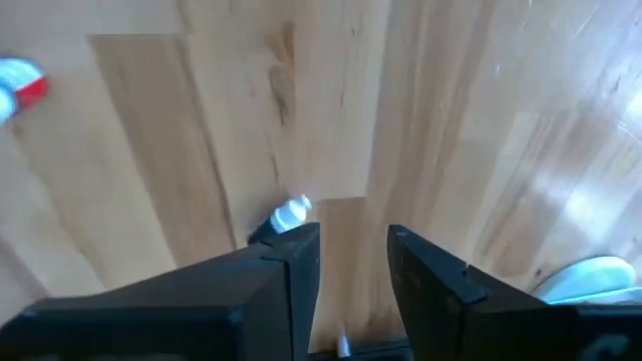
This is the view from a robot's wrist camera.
Which is nearer in depth, the spot at [354, 320] or the spot at [388, 121]? Answer: the spot at [388, 121]
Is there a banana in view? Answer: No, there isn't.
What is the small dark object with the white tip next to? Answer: It is next to the left finger of the black gripper.
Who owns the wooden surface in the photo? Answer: The photo can't show who owns it, so I can't tell.
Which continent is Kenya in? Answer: Kenya is in Africa.
